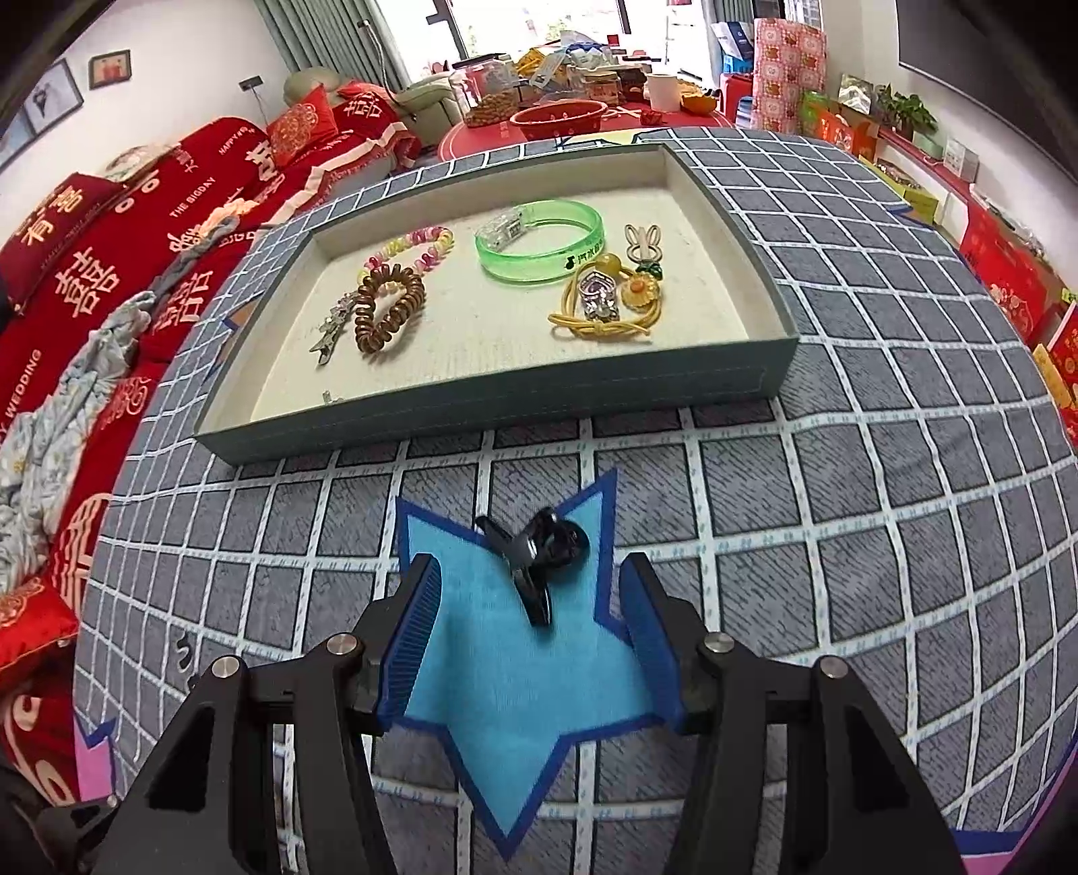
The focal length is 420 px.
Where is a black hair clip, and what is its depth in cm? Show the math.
Position in the image: (552, 542)
Opposite edges: (510, 572), (583, 531)
Size in pixels = √((583 − 510)² + (572 − 531)²) = 84 px
Actual size ≈ 2.8 cm
Distance from the camera = focal length × actual size ÷ size in pixels = 420 × 2.8 ÷ 84 = 14.0 cm
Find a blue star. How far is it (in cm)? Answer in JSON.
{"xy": [506, 694], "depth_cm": 11.7}
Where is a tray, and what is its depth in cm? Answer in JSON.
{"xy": [484, 359], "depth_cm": 18.5}
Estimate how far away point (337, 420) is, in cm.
15.9
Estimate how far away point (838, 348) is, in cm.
14.7
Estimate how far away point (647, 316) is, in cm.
17.2
